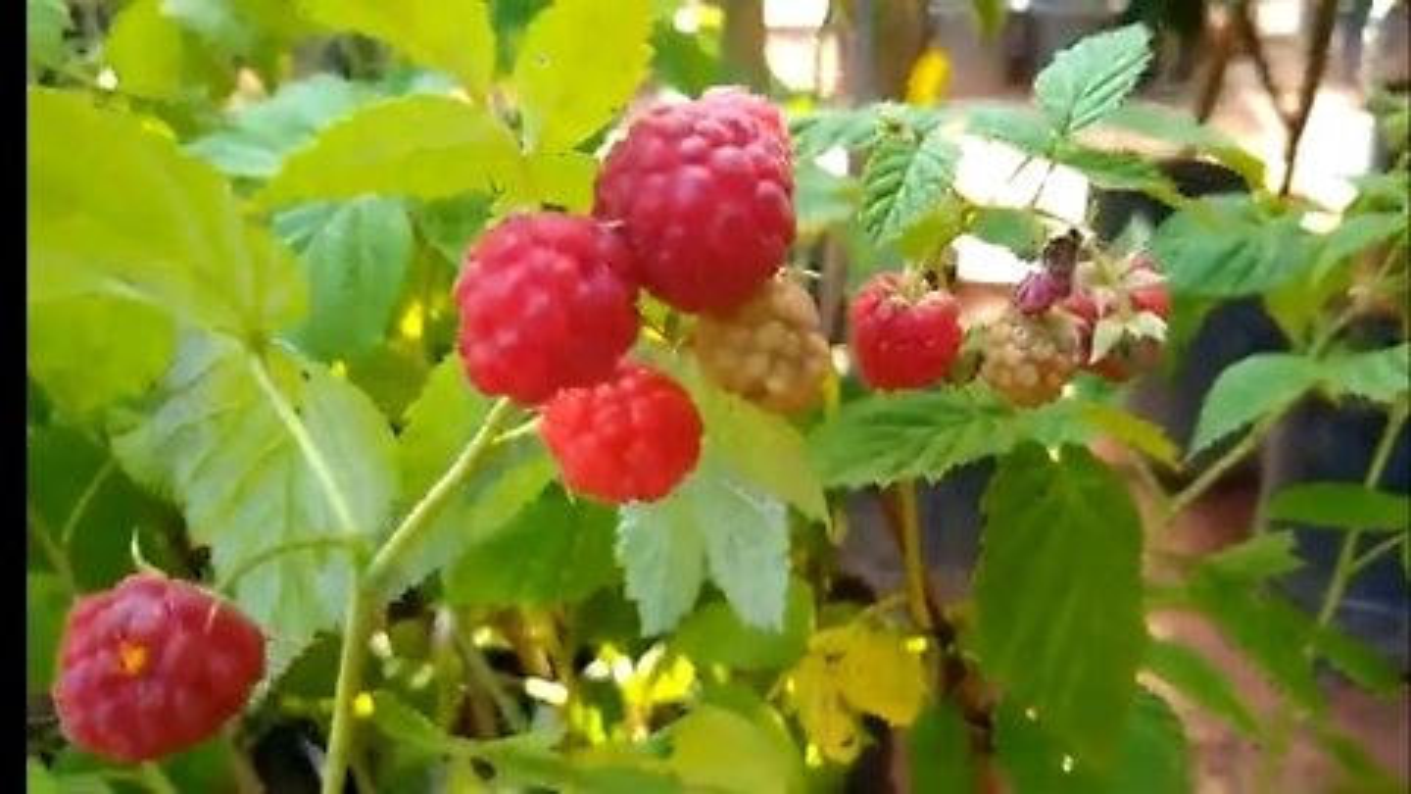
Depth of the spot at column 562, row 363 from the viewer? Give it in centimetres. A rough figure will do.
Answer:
32 cm
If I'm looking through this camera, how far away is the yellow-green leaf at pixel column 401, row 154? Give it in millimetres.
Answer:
337 mm
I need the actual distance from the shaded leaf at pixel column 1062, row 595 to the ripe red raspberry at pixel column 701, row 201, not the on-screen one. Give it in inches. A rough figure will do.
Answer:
7 in
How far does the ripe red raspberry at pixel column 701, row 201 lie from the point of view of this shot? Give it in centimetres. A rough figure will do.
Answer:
32 cm
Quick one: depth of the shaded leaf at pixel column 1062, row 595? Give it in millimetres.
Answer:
479 mm
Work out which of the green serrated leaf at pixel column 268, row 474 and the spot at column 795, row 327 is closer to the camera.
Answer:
The spot at column 795, row 327
